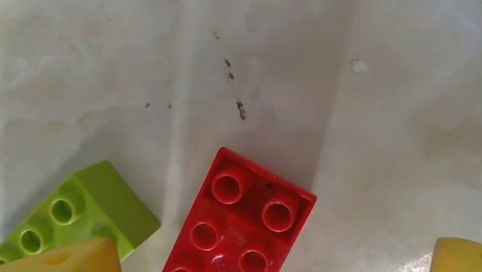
Query: Suppose someone mistakenly exchanged the positions of the lime brick at pixel (75, 209) and the red brick at pixel (226, 250). Would the red brick at pixel (226, 250) end up on the left or right of the lime brick at pixel (75, 209) from this camera's view?
Result: left
Query: Taking horizontal pixel position as a number rising toward the right, does the lime brick at pixel (75, 209) score lower than the red brick at pixel (226, 250)?
Result: yes
Query: Which side of the photo, top or bottom, should a crop start from so that the lime brick at pixel (75, 209) disappears before the red brick at pixel (226, 250)?
Result: top
